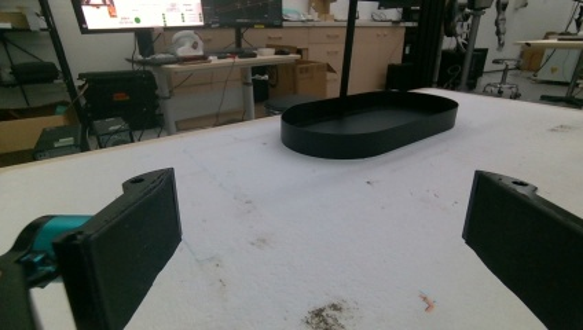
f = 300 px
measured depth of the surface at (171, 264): 0.20 m.
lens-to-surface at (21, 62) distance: 2.04 m.
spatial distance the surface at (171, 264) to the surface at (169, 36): 1.57 m.
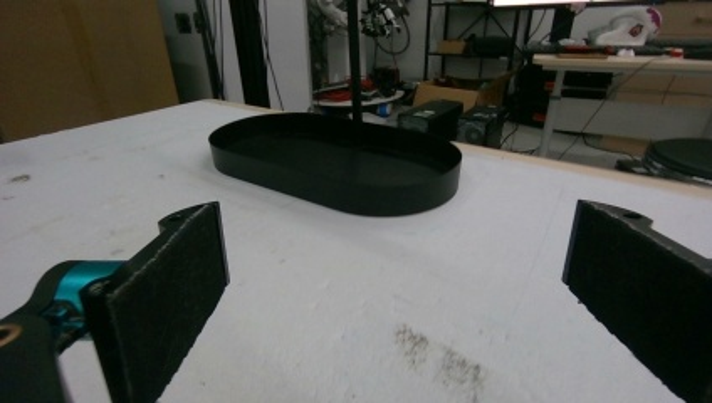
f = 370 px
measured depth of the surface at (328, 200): 0.32 m.
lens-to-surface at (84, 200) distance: 0.35 m.
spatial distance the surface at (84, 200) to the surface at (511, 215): 0.40 m.
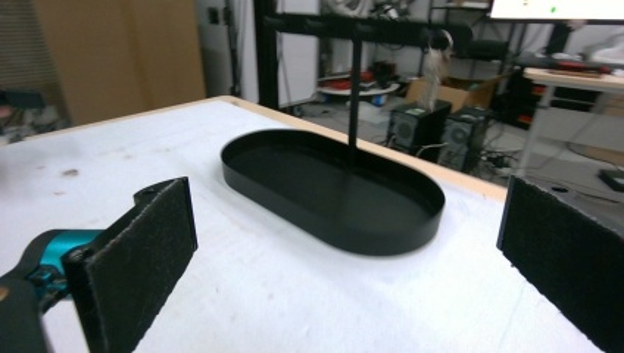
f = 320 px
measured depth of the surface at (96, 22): 1.57 m.
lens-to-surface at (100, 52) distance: 1.63 m.
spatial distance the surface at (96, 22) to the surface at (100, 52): 0.14 m.
